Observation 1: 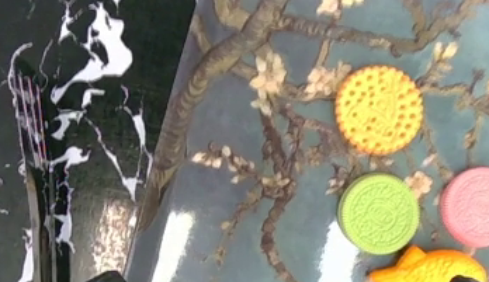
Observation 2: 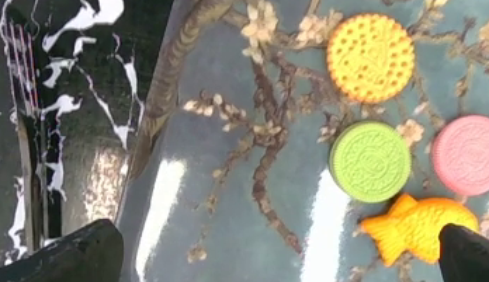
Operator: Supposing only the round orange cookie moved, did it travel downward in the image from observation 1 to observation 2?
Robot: no
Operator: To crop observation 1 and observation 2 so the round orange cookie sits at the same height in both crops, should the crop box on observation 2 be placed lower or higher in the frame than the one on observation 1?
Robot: higher
